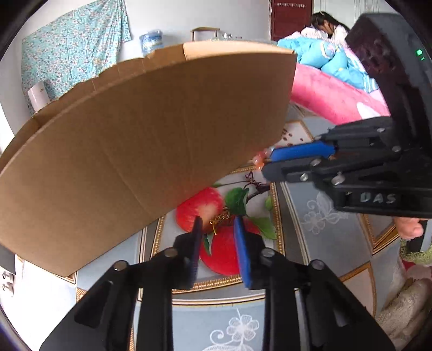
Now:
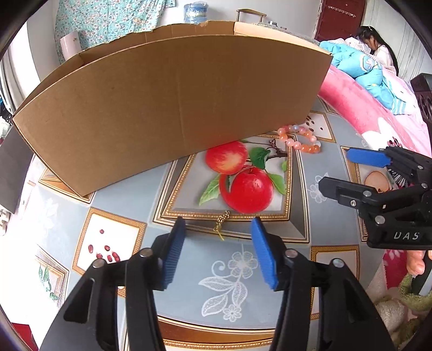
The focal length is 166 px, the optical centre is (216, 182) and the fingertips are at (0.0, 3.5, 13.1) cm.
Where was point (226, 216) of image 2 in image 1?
[213, 283]
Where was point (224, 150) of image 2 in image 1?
[195, 203]
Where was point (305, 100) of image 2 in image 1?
[277, 113]
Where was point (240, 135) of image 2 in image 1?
[211, 178]
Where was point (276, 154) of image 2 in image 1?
[257, 191]
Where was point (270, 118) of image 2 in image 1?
[243, 146]
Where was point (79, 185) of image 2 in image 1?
[60, 266]
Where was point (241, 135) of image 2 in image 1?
[212, 179]
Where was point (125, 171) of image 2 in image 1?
[100, 247]
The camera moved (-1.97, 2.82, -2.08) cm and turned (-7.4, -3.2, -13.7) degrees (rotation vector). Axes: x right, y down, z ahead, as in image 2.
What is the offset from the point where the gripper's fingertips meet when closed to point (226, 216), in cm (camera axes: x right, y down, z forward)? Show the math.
In image 1: (213, 283)
Lens distortion: too large to triangulate
Estimated depth ~ 13.0 cm
Right of the camera = (x - centre x) * depth / focal length = (226 - 216) * 13.0 / 166 = 0.8 cm
Down from the camera = (y - centre y) * depth / focal length = (216 - 182) * 13.0 / 166 = 2.7 cm
From the fingertips = (right, down, depth) - fingertips = (0.8, 2.7, 13.0) - (0.0, 3.5, 13.1) = (0.8, -0.8, -0.1) cm
Between the fingers? yes
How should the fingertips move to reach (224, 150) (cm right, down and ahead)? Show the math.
In image 1: (195, 203)
Lens distortion: small
Corrected for the turn = (195, 203) rotated by (7.4, 3.2, 13.7) degrees = (203, 177)
Disparity in y = 177 - 150 = 27 px
Pixels from centre = 177 - 182 = -5 px
Depth = (focal length * move down - pixels from centre * move ahead) / disparity = (166 * 2.82 - (-5) * (-2.08)) / 27 = (468.12 - 10.4) / 27 = 457.72 / 27 = 17.0 cm
Right of the camera = (x - centre x) * depth / focal length = (224 - 216) * 17.0 / 166 = 0.8 cm
Down from the camera = (y - centre y) * depth / focal length = (150 - 182) * 17.0 / 166 = -3.3 cm
From the fingertips = (right, down, depth) - fingertips = (0.8, -3.3, 17.0) - (0.0, 3.5, 13.1) = (0.8, -6.8, 3.9) cm
Between the fingers? no
